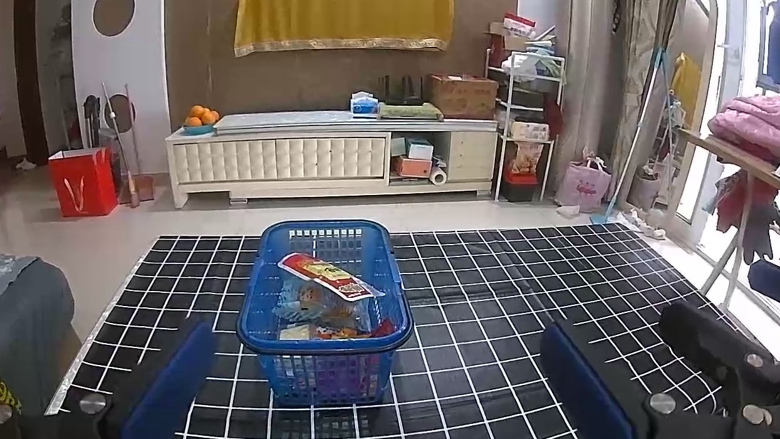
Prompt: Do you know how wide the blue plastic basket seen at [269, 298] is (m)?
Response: Roughly 0.183 m.

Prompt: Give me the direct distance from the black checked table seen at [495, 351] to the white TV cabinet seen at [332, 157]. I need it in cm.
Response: Roughly 152.1 cm in a straight line.

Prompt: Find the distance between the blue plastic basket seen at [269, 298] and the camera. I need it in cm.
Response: The camera is 48.9 cm from the blue plastic basket seen at [269, 298].

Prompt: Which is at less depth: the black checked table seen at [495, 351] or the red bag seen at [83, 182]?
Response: That's the black checked table.

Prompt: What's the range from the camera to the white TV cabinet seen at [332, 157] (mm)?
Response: Roughly 1904 mm from the viewpoint.

